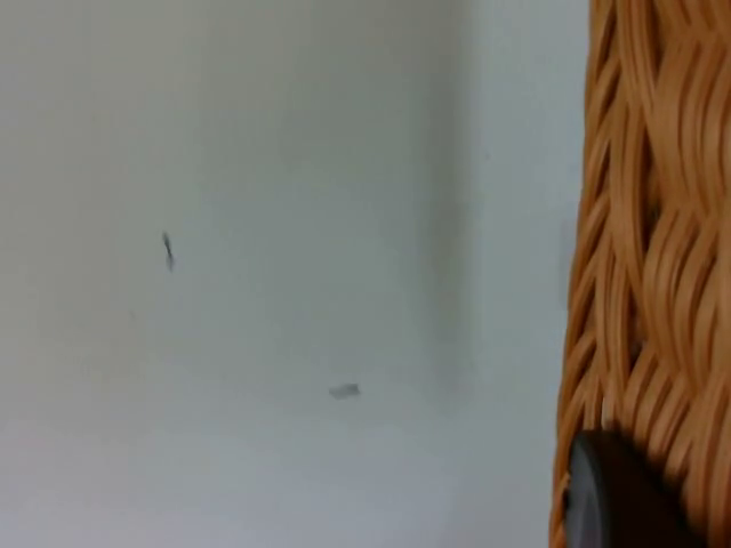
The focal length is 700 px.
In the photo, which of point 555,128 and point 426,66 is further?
point 555,128

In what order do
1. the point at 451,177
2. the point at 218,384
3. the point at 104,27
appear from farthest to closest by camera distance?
the point at 451,177, the point at 218,384, the point at 104,27

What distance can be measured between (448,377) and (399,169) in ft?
0.342

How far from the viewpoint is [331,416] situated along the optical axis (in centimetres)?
31.1

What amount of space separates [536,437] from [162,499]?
19.5cm

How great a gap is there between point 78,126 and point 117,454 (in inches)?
4.79

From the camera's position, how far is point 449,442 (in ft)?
1.137

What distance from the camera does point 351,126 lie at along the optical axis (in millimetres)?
286

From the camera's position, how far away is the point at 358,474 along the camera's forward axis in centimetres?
32.3

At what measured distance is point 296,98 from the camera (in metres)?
0.271

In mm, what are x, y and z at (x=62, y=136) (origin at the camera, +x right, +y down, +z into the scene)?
(-104, -51, 238)

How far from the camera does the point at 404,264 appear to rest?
0.314m

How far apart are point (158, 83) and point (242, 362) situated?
111 millimetres

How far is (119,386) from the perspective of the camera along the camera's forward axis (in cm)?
26.3

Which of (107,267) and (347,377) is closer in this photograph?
(107,267)

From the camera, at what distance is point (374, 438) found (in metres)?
0.324

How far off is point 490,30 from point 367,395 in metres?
0.173

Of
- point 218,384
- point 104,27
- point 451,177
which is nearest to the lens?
point 104,27

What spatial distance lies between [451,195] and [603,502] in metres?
0.219

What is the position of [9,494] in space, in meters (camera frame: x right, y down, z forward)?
(-0.128, 0.074, 0.252)

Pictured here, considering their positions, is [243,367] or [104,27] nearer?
[104,27]

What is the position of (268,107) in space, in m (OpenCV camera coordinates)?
(-0.038, -0.068, 0.267)

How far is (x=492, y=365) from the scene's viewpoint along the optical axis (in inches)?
13.82
